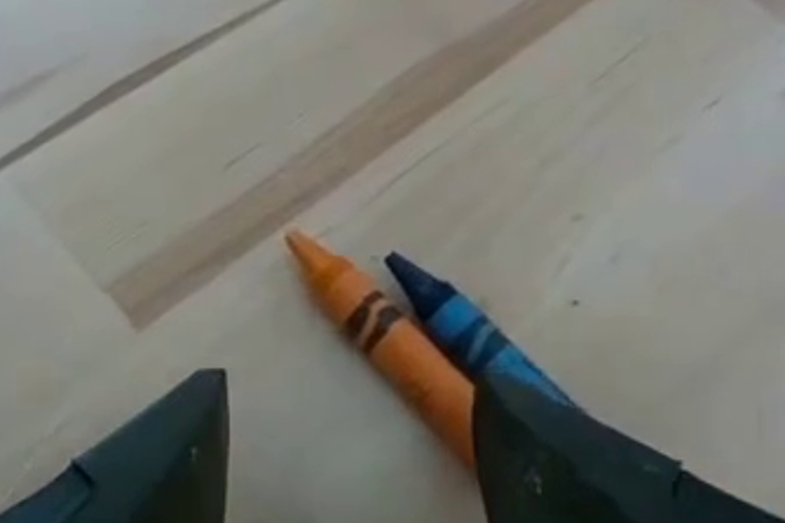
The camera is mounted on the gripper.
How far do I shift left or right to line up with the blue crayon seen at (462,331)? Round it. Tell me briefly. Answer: It's 2 cm right.
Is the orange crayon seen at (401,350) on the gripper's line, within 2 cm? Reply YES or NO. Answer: YES
